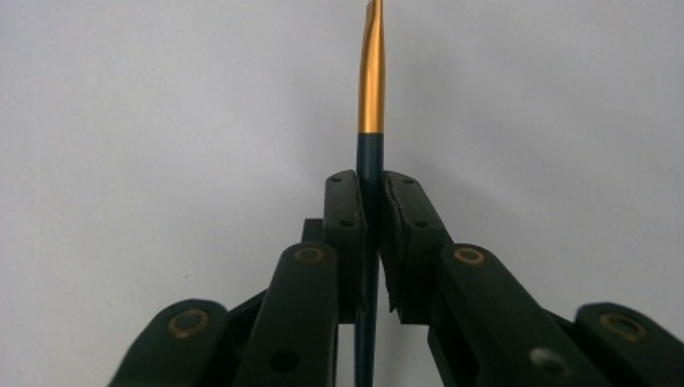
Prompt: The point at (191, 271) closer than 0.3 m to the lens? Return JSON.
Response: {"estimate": true}

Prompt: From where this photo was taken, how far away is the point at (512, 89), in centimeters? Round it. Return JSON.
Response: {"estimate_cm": 13}

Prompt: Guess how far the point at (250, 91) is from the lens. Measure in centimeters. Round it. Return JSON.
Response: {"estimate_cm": 14}

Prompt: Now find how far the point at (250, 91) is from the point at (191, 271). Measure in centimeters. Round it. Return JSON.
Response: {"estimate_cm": 8}

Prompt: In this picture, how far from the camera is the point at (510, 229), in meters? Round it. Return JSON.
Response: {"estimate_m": 0.13}

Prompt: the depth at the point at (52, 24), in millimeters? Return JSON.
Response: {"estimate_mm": 151}

